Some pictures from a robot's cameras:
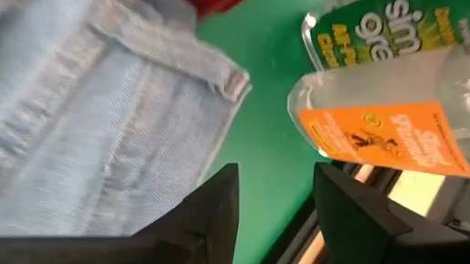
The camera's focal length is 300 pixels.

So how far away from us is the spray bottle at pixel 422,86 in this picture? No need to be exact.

~16 centimeters

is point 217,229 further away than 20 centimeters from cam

Nope

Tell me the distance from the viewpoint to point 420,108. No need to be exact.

~16 centimeters

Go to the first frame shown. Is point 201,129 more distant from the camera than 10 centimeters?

Yep

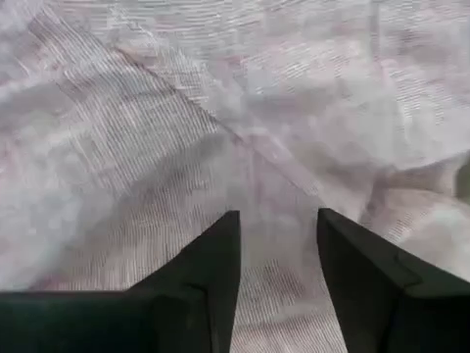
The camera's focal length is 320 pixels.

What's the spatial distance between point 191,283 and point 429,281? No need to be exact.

~5 centimeters

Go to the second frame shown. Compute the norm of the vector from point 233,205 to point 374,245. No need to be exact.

~6 centimeters

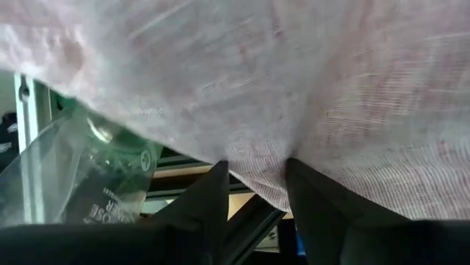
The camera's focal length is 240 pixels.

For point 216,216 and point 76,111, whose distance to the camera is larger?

Point 76,111

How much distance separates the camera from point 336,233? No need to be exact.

~7 centimeters

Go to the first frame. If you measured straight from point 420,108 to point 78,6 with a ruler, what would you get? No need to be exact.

~21 centimeters

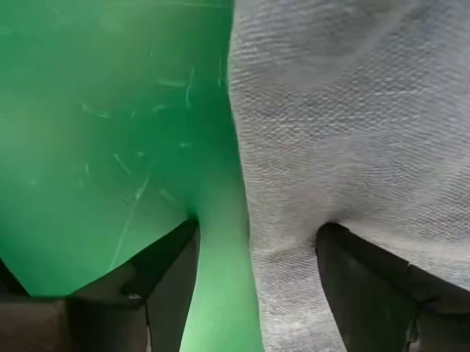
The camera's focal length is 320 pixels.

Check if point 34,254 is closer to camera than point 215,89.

Nope

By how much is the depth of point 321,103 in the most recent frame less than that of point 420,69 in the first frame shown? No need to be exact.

8 centimeters

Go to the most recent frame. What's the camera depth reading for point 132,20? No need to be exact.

~8 centimeters

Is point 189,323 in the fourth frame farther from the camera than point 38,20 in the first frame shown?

Nope

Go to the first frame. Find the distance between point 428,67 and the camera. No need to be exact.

~16 centimeters

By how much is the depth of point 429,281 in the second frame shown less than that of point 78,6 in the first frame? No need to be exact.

12 centimeters

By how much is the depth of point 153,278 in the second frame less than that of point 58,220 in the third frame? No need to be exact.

9 centimeters

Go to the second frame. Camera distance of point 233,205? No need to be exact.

~12 centimeters

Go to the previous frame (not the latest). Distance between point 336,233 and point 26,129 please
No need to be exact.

~23 centimeters

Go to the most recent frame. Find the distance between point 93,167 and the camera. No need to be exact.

~10 centimeters

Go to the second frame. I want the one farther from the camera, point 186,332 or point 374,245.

Point 374,245

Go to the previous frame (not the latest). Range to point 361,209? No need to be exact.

~6 centimeters

